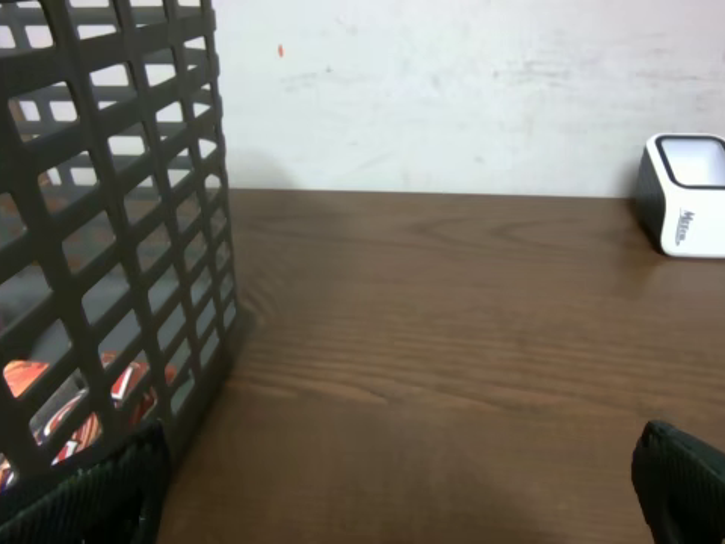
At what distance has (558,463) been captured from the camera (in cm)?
27.5

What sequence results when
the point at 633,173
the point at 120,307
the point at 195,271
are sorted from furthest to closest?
the point at 633,173 → the point at 195,271 → the point at 120,307

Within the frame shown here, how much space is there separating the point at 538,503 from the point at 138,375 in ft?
0.709

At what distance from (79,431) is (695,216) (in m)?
0.483

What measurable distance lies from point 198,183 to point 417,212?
0.337 meters

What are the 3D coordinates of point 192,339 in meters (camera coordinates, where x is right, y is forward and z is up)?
(-0.096, 0.287, -0.038)

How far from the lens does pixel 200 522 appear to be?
0.861 feet

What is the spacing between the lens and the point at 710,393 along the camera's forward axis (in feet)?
1.017

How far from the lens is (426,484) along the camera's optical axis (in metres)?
0.271

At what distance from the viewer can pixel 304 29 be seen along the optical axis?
20.76 inches

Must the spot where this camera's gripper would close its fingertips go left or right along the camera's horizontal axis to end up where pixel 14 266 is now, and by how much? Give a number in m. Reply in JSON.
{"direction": "left", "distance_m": 0.114}

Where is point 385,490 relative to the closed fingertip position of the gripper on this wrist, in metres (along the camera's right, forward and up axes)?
(0.007, 0.175, -0.087)

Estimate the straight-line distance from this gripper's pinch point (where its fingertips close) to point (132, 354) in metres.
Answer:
0.172

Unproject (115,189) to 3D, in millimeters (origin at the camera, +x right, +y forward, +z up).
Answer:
(-97, 200, 33)

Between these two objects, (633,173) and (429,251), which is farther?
(633,173)

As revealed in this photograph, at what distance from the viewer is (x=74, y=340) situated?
189 millimetres

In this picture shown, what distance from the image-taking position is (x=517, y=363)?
0.347 m

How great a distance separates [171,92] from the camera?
231 millimetres

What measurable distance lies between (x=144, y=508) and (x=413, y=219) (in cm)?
47.8

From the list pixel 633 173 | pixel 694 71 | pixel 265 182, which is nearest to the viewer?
pixel 694 71

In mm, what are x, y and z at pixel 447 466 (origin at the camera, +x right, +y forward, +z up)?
(50, 280, -112)

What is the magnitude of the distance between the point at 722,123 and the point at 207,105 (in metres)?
0.538

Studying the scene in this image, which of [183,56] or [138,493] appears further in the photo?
[183,56]

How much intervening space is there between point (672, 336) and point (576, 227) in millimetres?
186

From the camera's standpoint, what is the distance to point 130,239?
0.701 feet

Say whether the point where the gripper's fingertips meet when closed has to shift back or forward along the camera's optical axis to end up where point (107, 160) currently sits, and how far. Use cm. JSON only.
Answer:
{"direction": "forward", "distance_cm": 9.9}

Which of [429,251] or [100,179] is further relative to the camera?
[429,251]
